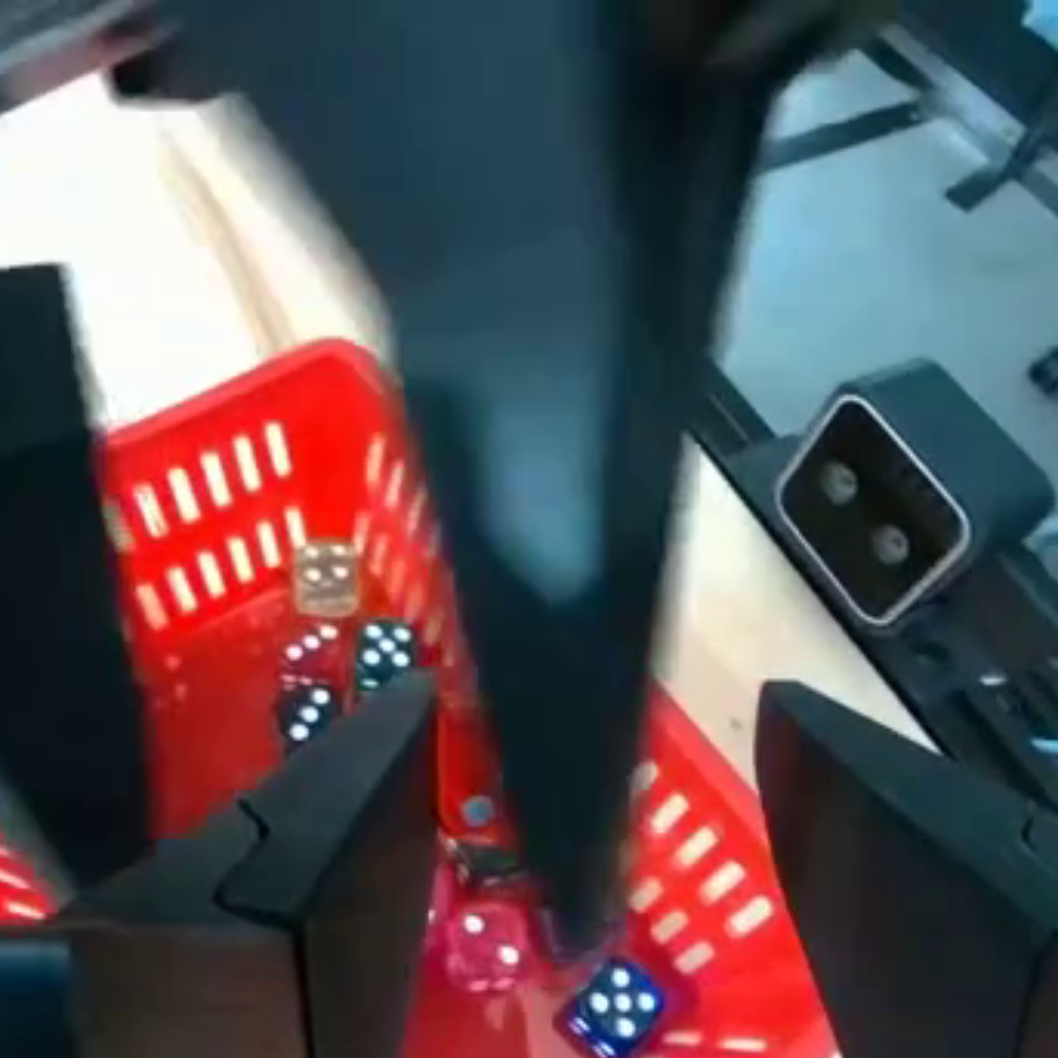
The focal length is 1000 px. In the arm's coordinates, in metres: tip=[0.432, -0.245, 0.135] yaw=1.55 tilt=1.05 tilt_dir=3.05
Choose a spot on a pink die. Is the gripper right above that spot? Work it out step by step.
Pink die: pixel (485, 929)
Spot straight below the gripper: (601, 736)
Offset right in the picture ≈ -0.004 m
Offset up in the picture ≈ 0.012 m (measured parallel to the ground, though from here the point appears below the landing spot)
Picture right, in the arm's axes = (cos(yaw), sin(yaw)) = (cos(1.55), sin(1.55)) = (0.021, 1.000)
Picture up, in the arm's axes = (-sin(yaw), cos(yaw)) = (-1.000, 0.021)
Move = offset right · picture right + offset up · picture up = -0.004 · (0.021, 1.000) + 0.012 · (-1.000, 0.021) = (-0.012, -0.004) m
Target = tip + move = (0.432, -0.245) + (-0.012, -0.004) = (0.420, -0.249) m
Distance to move = √((-0.012)² + (-0.004)²) = 0.013 m
Lined up (within 0.02 m)? 0.013 < 0.02, so yes
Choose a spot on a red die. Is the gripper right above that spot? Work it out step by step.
Red die: pixel (313, 652)
Spot straight below the gripper: (601, 736)
Offset right in the picture ≈ -0.043 m
Offset up in the picture ≈ 0.064 m
Picture right, in the arm's axes = (cos(yaw), sin(yaw)) = (cos(1.55), sin(1.55)) = (0.021, 1.000)
Picture up, in the arm's axes = (-sin(yaw), cos(yaw)) = (-1.000, 0.021)
Move = offset right · picture right + offset up · picture up = -0.043 · (0.021, 1.000) + 0.064 · (-1.000, 0.021) = (-0.065, -0.042) m
Target = tip + move = (0.432, -0.245) + (-0.065, -0.042) = (0.367, -0.287) m
Distance to move = √((-0.065)² + (-0.042)²) = 0.077 m
Lined up (within 0.02 m)? 0.077 ≥ 0.02, so no
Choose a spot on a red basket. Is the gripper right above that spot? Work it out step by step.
Red basket: pixel (266, 467)
Spot straight below the gripper: (601, 736)
Offset right in the picture ≈ -0.055 m
Offset up in the picture ≈ 0.093 m
Picture right, in the arm's axes = (cos(yaw), sin(yaw)) = (cos(1.55), sin(1.55)) = (0.021, 1.000)
Picture up, in the arm's axes = (-sin(yaw), cos(yaw)) = (-1.000, 0.021)
Move = offset right · picture right + offset up · picture up = -0.055 · (0.021, 1.000) + 0.093 · (-1.000, 0.021) = (-0.094, -0.053) m
Target = tip + move = (0.432, -0.245) + (-0.094, -0.053) = (0.338, -0.298) m
Distance to move = √((-0.094)² + (-0.053)²) = 0.108 m
Lined up (within 0.02 m)? 0.108 ≥ 0.02, so no
